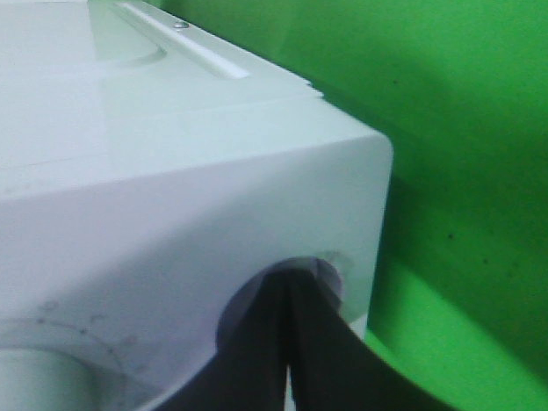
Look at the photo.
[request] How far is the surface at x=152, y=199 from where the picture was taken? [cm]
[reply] 8.4 cm
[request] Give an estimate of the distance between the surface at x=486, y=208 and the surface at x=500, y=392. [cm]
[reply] 4.7 cm
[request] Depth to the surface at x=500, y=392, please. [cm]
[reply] 11.1 cm
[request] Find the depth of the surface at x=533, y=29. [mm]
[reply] 88 mm
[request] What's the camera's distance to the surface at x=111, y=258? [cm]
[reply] 8.5 cm
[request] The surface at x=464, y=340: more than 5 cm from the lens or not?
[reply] yes
